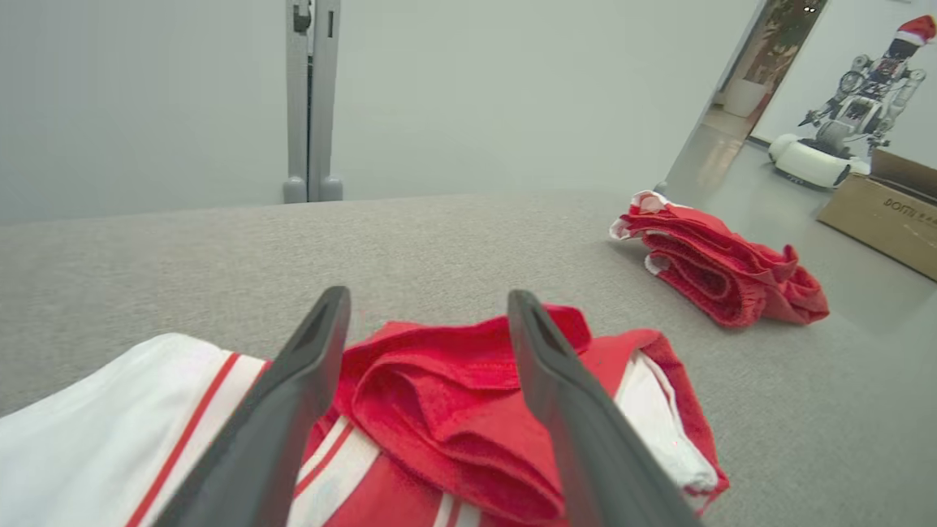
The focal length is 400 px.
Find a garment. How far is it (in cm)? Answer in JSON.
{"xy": [747, 282], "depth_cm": 30.2}
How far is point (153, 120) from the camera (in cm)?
56.9
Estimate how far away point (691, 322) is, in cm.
32.5
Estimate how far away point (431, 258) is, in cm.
32.8
